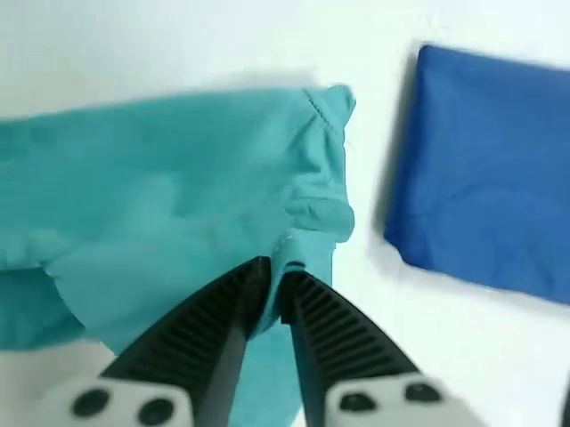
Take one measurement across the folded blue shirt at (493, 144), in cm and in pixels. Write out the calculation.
Real span ≈ 13.7 cm
Opposite edges: (469, 281), (509, 60)
Span in the image = √((509 - 469)² + (281 - 60)²) = 225 px
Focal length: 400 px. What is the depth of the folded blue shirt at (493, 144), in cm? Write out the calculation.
Distance = focal length × real span / span in the image = 400 × 13.7 / 225 = 24.4 cm
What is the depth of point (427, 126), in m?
0.24
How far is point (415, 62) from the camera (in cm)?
26.0
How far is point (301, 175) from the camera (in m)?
0.24
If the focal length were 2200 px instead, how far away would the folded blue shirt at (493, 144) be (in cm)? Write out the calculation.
Distance = focal length × real span / span in the image = 2200 × 13.7 / 225 = 134.0 cm
